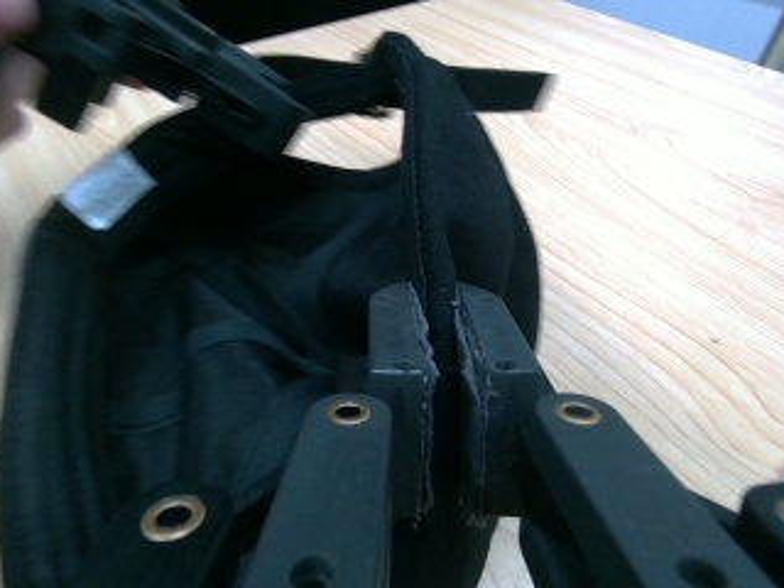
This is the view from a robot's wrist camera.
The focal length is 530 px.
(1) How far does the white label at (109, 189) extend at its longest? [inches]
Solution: 1.2 in
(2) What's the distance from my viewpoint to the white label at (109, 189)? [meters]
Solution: 0.212 m
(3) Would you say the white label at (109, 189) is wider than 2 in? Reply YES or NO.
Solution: NO
